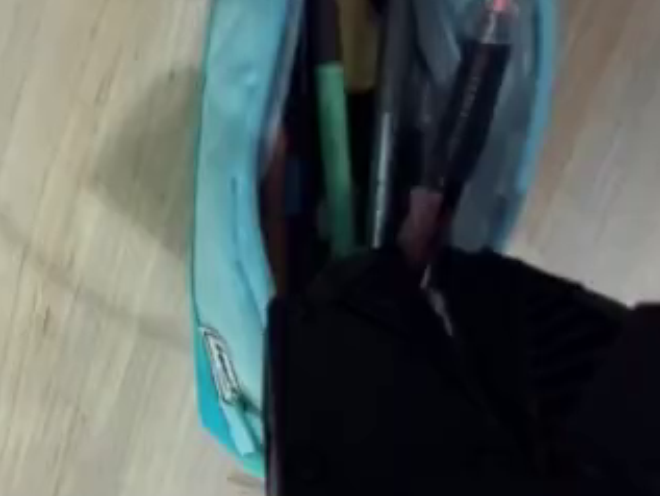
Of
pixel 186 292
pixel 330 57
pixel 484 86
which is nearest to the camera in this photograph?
pixel 484 86

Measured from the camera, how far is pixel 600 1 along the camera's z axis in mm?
317

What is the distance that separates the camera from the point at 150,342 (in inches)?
13.16

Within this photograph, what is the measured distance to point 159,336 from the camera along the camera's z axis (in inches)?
13.14

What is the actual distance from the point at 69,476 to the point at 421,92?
233 mm

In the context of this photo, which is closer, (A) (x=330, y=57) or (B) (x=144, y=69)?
(A) (x=330, y=57)

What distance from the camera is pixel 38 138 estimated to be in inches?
12.09

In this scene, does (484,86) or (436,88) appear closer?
(484,86)

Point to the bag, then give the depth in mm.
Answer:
(242, 224), 234 mm

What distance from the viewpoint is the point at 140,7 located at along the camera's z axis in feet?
0.978

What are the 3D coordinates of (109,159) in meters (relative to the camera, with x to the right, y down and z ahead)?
(-0.093, -0.037, 0.312)

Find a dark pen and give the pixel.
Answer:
(465,98)

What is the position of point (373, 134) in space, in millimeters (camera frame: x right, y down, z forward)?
(16, -43, 286)

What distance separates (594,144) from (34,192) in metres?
0.239

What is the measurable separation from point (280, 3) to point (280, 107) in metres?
0.031

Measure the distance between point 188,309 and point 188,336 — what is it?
0.041 ft

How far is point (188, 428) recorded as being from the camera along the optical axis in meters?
0.346

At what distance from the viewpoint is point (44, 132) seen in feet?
1.006

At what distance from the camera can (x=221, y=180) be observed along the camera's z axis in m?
0.239
